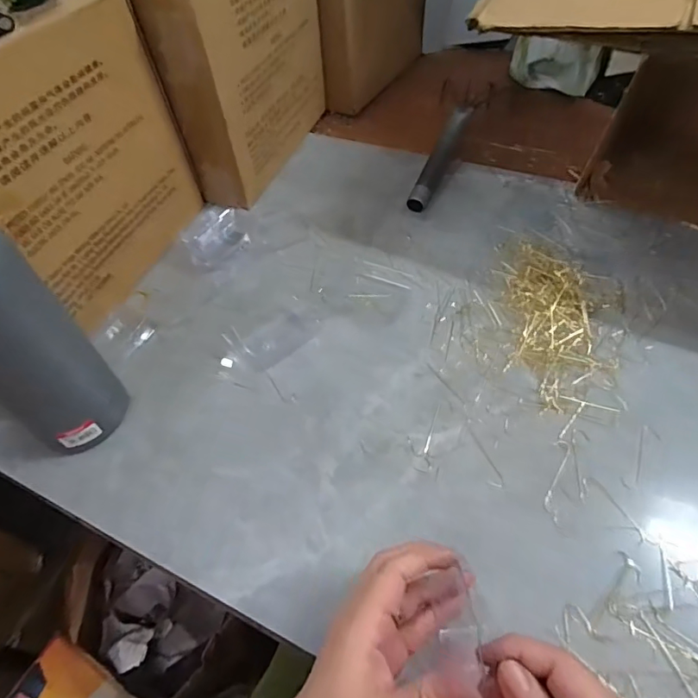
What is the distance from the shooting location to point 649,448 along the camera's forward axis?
16.95 inches

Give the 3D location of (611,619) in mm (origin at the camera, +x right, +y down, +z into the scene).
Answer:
(183, 186, 364)

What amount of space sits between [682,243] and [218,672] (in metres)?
0.759

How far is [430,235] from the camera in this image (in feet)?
1.965

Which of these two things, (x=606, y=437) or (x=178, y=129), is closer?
(x=606, y=437)

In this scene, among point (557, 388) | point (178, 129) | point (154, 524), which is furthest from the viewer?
point (178, 129)

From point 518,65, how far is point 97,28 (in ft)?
2.144

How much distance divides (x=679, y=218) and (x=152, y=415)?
2.127 ft

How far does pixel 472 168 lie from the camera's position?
2.230 ft

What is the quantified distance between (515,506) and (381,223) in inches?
14.57

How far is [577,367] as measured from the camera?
0.475 m

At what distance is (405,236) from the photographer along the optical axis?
0.604 m

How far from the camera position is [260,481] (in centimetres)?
43.9

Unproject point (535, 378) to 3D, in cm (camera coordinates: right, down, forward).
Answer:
(17.6, 2.5, 47.0)

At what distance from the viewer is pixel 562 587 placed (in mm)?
377

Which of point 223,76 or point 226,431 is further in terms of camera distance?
point 223,76

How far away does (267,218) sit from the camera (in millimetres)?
636

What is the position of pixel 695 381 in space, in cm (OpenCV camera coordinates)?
(32.2, 2.7, 46.6)

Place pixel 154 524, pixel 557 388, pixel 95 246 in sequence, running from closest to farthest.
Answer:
pixel 154 524 → pixel 557 388 → pixel 95 246

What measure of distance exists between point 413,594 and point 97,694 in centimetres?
47.0

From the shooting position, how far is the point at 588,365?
0.476 meters

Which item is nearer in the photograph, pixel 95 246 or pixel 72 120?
pixel 72 120

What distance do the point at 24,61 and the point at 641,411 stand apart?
24.21 inches
